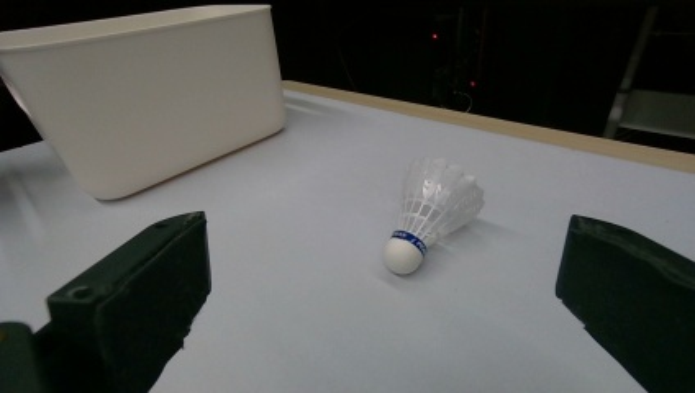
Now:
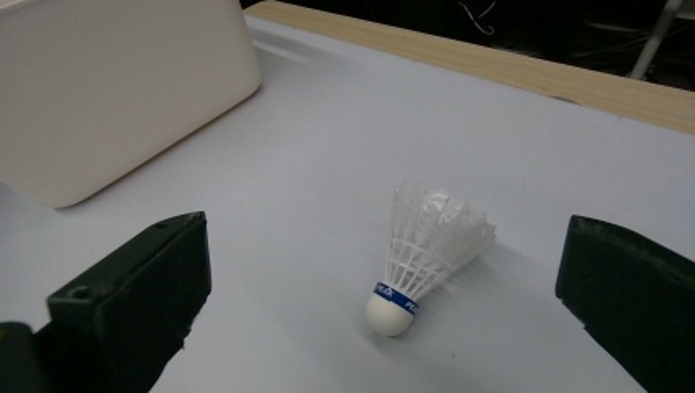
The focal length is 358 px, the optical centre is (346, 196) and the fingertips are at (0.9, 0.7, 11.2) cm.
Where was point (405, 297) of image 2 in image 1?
[416, 237]
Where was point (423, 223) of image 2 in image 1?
[429, 183]
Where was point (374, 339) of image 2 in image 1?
[388, 279]
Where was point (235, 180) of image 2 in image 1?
[263, 185]
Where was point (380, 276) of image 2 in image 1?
[394, 229]
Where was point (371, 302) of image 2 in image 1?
[388, 245]
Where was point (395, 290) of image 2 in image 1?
[409, 233]
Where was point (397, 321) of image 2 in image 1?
[410, 258]
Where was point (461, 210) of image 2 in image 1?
[457, 172]
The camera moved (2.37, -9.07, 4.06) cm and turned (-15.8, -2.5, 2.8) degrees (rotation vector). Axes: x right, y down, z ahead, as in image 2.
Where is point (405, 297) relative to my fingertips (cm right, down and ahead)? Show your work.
In image 1: (416, 237)
Lens distortion: small
Without the rotation = (416, 237) rotated by (15.8, 2.5, -2.8) degrees = (433, 134)
Shift in y = 134 − 297 = -163 px
Pixels from centre = 134 − 196 = -62 px
Depth = (focal length × move down − pixels from centre × move ahead) ÷ shift = (358 × (-9.07) − (-62) × 4.06) ÷ (-163) = (-3247.06 − (-251.72)) ÷ (-163) = -2995.34 ÷ (-163) = 18.4 cm
Right of the camera = (x − centre x) × depth ÷ focal length = (405 − 346) × 18.4 ÷ 358 = 3.0 cm
Down from the camera = (y − centre y) × depth ÷ focal length = (297 − 196) × 18.4 ÷ 358 = 5.2 cm
From the fingertips = (right, down, depth) − fingertips = (3.0, 5.2, 18.4) − (0.9, 0.7, 11.2) = (2.1, 4.5, 7.2) cm
Between the fingers? no
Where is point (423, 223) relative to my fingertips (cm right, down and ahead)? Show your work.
In image 1: (429, 183)
Lens distortion: small
Without the rotation = (429, 183) rotated by (15.8, 2.5, -2.8) degrees = (447, 75)
Shift in y = 75 − 223 = -148 px
Pixels from centre = 75 − 196 = -121 px
Depth = (focal length × move down − pixels from centre × move ahead) ÷ shift = (358 × (-9.07) − (-121) × 4.06) ÷ (-148) = (-3247.06 − (-491.26)) ÷ (-148) = -2755.8 ÷ (-148) = 18.6 cm
Right of the camera = (x − centre x) × depth ÷ focal length = (423 − 346) × 18.6 ÷ 358 = 4.0 cm
Down from the camera = (y − centre y) × depth ÷ focal length = (223 − 196) × 18.6 ÷ 358 = 1.4 cm
From the fingertips = (right, down, depth) − fingertips = (4.0, 1.4, 18.6) − (0.9, 0.7, 11.2) = (3.1, 0.7, 7.4) cm
Between the fingers? no
